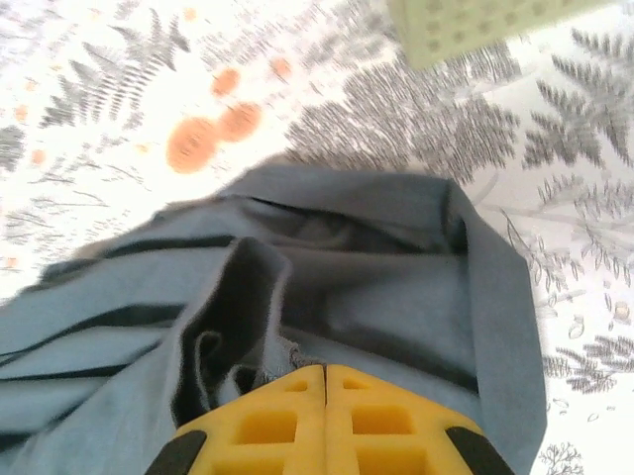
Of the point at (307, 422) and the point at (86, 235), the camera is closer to the point at (307, 422).
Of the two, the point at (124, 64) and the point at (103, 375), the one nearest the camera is the point at (103, 375).
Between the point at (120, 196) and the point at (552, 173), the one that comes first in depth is the point at (552, 173).
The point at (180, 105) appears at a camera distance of 301 mm.
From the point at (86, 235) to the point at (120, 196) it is 40 mm.
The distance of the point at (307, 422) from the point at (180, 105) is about 291 mm.
